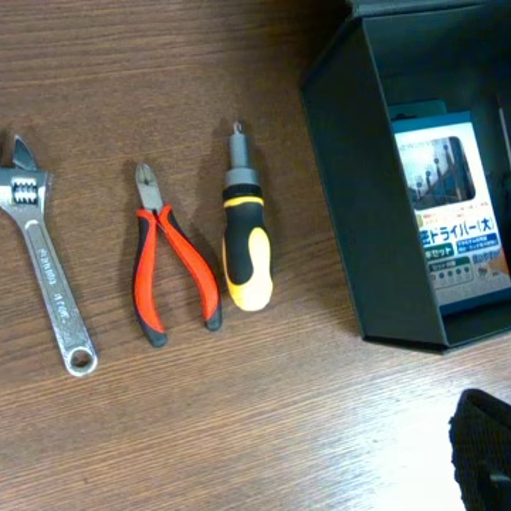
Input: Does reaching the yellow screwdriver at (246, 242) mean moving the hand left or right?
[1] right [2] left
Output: [1] right
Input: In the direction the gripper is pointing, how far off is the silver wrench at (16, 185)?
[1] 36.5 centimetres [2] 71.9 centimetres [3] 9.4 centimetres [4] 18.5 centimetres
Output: [4] 18.5 centimetres
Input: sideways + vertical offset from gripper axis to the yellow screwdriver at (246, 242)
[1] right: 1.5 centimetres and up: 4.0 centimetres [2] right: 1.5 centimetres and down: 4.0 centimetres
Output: [2] right: 1.5 centimetres and down: 4.0 centimetres
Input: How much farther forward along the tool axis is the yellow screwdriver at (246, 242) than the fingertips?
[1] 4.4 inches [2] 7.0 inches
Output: [2] 7.0 inches
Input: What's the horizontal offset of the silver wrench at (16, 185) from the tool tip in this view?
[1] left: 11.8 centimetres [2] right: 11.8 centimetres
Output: [1] left: 11.8 centimetres
